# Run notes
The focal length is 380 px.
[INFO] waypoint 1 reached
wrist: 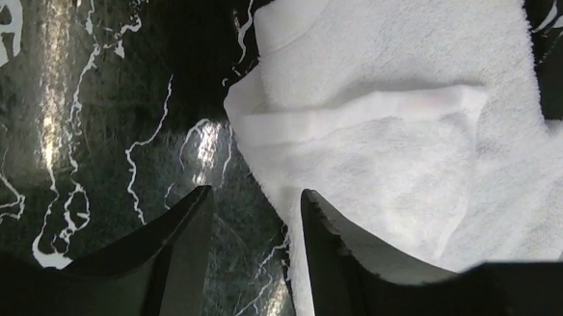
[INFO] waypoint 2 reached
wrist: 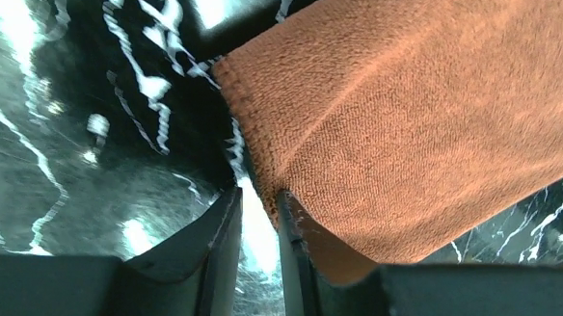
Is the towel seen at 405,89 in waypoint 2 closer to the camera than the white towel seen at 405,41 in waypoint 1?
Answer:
yes
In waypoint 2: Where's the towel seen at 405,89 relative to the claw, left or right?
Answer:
right
